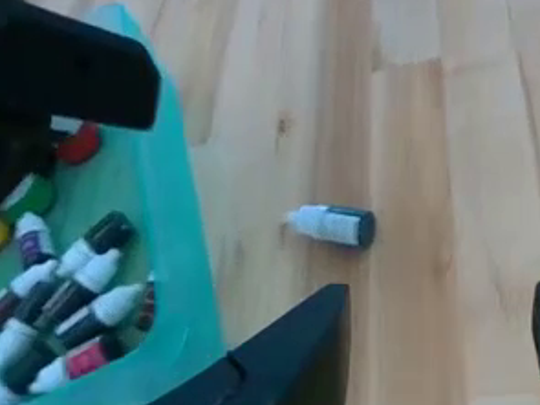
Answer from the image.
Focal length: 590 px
**which one closer to camera, point (288, 107) or point (500, 217)?**
point (500, 217)

**Which is the closer of the two, point (356, 98) or point (489, 198)?**
point (489, 198)

**Is point (154, 341) nearer the camera than point (26, 327), or is it the reverse?**
point (154, 341)

**Is point (227, 240) at less than 200 millimetres from the camera?**
nope

**What's the 3D distance point (356, 98) to point (500, 217)?**
roughly 126 millimetres

**Quick check: how far is point (227, 240) from point (26, 327)?**
roughly 119 millimetres

**What's the length of the vector from point (489, 198) to point (154, 341)?**
roughly 166 millimetres

